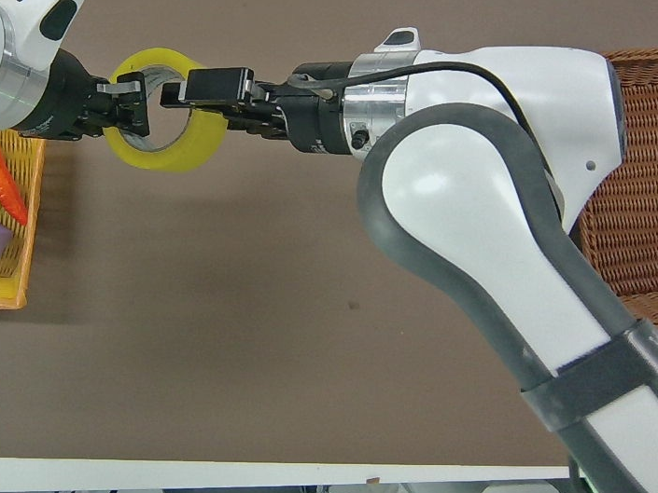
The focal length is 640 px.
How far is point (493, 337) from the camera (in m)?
0.31
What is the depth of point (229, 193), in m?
0.85
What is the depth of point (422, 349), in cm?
83.7
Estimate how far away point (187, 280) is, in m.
0.84
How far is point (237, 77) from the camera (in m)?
0.49
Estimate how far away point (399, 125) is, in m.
0.36
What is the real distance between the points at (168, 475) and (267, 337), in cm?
21.4
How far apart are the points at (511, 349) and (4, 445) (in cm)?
72.2
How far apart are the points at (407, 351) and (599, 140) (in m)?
0.52
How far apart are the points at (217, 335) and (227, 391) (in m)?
0.07
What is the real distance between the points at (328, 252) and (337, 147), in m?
0.37
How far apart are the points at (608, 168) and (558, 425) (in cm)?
18.0
